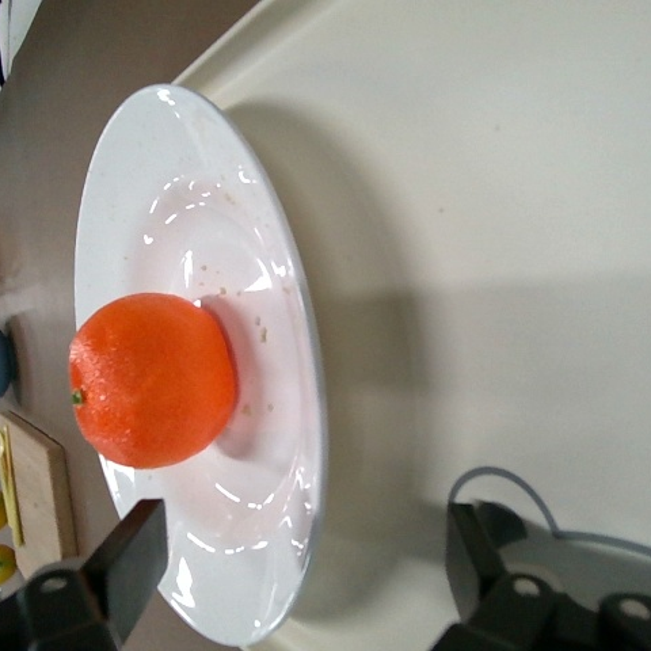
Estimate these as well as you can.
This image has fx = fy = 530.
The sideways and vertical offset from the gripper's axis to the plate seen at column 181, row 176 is 2 in to the left and 5 in up.
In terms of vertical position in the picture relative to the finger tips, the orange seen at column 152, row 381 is further up.
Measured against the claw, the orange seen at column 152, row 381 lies left.
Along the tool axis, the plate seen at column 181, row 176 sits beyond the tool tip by 3 in.
